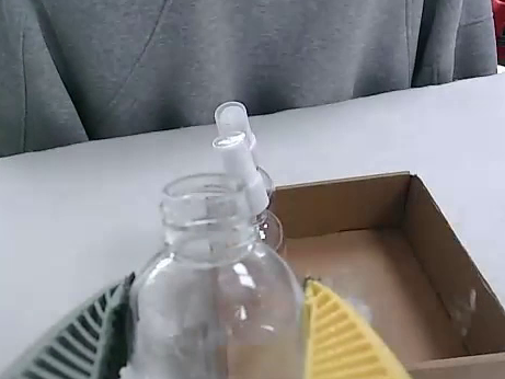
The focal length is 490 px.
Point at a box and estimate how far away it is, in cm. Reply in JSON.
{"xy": [374, 237], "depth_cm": 39.6}
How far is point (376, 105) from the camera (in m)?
0.533
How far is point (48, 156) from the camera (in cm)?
55.4
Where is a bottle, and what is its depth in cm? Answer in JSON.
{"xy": [218, 352], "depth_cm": 10.6}
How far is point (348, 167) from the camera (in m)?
0.462
